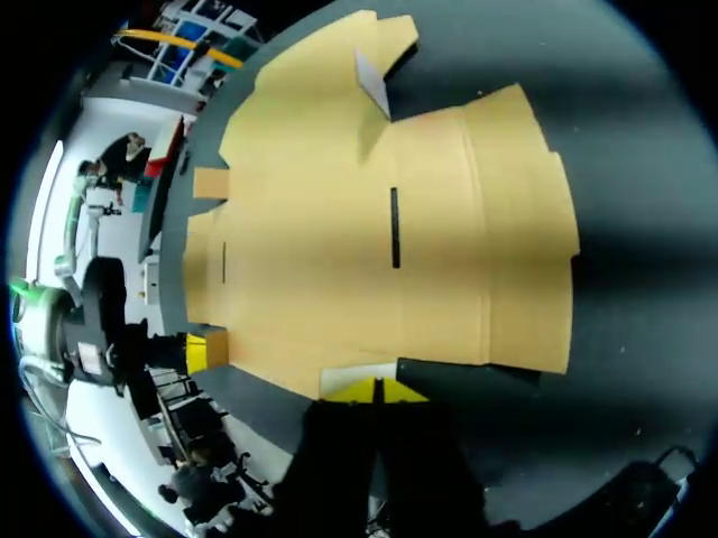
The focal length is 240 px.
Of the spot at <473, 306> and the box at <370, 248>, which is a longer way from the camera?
the box at <370, 248>

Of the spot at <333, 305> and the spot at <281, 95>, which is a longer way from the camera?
the spot at <281, 95>

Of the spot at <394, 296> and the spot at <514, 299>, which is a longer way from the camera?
the spot at <394, 296>

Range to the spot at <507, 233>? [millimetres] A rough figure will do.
~90 mm

